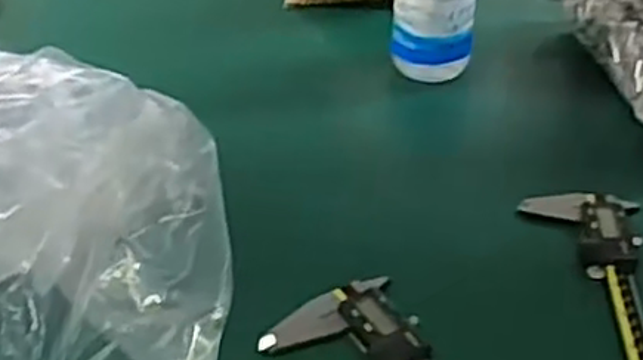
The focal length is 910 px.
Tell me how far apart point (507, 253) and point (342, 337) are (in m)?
0.23

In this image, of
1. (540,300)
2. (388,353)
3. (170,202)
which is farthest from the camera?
(540,300)

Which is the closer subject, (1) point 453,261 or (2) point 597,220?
(2) point 597,220

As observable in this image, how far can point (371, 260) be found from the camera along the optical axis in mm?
757

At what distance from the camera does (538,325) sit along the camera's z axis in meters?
0.70

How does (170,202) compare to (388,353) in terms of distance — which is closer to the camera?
(388,353)

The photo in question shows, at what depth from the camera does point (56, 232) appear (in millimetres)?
582

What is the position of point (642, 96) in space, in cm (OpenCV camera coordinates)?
(25.3, -6.6, 70.6)

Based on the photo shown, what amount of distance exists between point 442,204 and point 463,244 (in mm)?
40

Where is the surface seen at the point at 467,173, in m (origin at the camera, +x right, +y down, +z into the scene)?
(0.123, -0.006, 0.759)

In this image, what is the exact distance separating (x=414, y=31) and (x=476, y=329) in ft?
0.82

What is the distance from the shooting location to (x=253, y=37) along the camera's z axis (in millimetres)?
936

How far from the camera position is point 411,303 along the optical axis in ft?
2.44

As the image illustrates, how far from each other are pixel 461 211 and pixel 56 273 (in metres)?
0.34

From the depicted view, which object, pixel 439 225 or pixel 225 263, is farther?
pixel 439 225

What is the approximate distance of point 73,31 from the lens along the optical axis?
0.96 meters

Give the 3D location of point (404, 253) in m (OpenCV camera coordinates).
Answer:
(0.069, 0.060, 0.757)

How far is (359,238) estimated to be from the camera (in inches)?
30.48

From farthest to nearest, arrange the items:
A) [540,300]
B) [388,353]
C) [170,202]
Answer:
[540,300], [170,202], [388,353]

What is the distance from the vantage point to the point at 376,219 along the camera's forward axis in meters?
0.78

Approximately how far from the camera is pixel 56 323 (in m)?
0.46

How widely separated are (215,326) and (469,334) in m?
0.28

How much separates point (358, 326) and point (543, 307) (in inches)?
8.77
